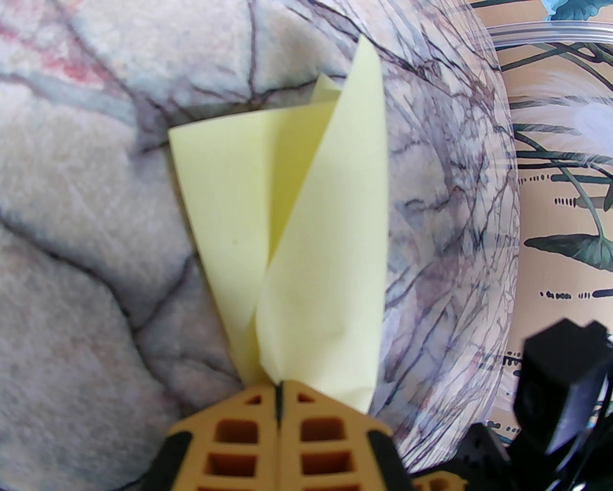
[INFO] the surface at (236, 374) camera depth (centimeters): 8.6
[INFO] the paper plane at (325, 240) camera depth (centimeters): 8.6
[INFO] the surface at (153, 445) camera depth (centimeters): 6.9
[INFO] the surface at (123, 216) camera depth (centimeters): 6.5
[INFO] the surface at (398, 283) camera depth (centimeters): 14.0
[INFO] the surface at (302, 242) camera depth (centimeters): 8.4
